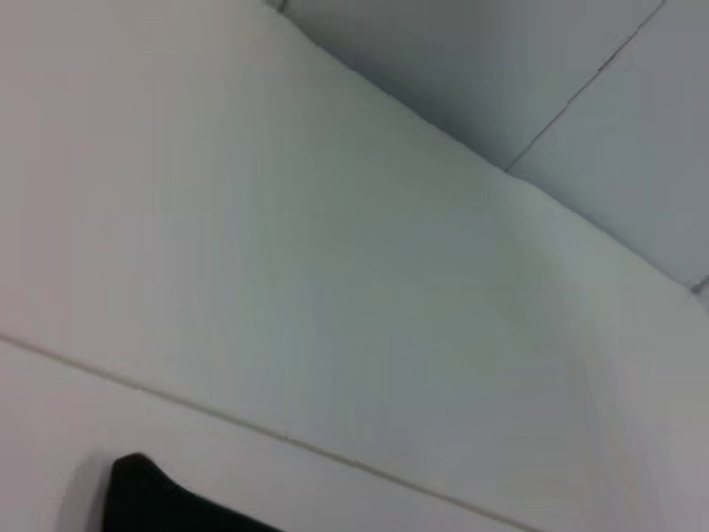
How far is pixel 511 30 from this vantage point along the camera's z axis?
80.8cm

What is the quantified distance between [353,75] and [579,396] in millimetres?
423

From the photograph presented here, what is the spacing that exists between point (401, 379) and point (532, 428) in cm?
11.7

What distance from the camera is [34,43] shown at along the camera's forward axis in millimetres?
405

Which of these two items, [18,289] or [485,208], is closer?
[18,289]

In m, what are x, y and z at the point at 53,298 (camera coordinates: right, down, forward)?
(-0.123, 0.012, 0.287)

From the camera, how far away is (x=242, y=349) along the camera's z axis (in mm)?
338

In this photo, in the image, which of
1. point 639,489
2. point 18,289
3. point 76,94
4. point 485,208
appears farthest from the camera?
point 485,208

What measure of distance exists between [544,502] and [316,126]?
35.1 centimetres

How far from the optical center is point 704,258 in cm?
103.7

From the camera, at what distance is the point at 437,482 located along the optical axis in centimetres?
35.9

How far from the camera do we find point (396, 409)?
381 millimetres

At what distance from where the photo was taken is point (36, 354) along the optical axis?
0.265m

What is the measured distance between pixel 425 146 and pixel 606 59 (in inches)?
11.66

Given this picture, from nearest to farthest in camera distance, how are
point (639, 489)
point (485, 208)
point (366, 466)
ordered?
point (366, 466), point (639, 489), point (485, 208)

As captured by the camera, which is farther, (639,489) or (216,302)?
(639,489)

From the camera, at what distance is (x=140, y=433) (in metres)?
0.269

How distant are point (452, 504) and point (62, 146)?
27.8 centimetres

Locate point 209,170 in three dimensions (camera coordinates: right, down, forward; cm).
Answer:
(-8.7, -6.4, 43.2)

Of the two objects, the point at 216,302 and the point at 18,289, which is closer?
the point at 18,289

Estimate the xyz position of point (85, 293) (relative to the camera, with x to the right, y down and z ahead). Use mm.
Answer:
(-115, 10, 300)

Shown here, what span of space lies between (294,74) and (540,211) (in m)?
0.379

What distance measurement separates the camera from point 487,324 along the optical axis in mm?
532
